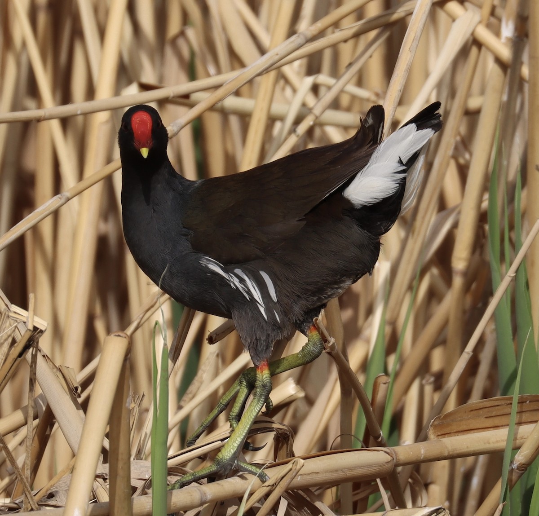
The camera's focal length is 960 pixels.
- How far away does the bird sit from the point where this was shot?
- Maybe 52.6 cm.
